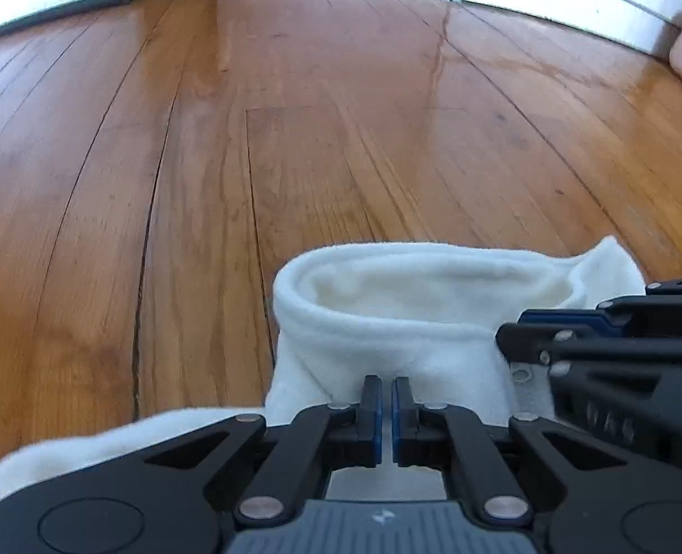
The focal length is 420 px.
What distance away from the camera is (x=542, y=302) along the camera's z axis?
183 millimetres

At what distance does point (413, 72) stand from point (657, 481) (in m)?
0.392

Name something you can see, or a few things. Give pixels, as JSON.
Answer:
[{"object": "white fleece garment", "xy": [405, 325]}]

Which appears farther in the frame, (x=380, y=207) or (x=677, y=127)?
(x=677, y=127)

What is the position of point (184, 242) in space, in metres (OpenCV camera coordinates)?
(-0.081, -0.018, 0.201)

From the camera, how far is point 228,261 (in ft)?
0.644

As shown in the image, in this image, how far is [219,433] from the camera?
0.088 m

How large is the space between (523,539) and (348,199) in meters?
0.203

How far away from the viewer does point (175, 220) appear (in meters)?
0.211

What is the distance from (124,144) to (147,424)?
206mm

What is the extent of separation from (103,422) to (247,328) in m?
0.075

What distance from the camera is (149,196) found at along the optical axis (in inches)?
8.72

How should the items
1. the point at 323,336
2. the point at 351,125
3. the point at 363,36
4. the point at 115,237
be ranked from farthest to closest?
the point at 363,36, the point at 351,125, the point at 115,237, the point at 323,336

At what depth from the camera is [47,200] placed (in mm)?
216

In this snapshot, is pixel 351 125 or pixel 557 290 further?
pixel 351 125

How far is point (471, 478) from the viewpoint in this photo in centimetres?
6.6

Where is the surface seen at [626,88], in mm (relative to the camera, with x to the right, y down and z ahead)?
(446, -317, 496)

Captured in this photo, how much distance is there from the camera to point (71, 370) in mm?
151
